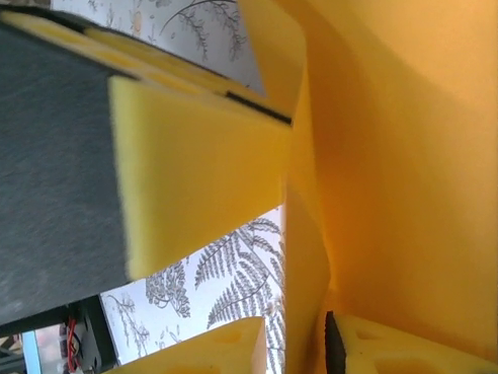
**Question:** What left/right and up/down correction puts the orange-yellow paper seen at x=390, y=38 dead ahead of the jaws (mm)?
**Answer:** right 20, then up 64

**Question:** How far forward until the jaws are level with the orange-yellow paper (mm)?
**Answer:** 23

